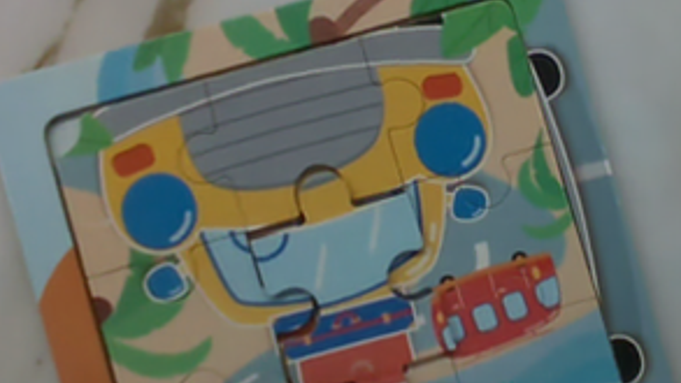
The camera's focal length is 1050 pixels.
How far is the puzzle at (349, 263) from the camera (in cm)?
26.2
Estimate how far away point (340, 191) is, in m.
0.26
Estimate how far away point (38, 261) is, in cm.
25.9
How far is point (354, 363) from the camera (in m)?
0.26
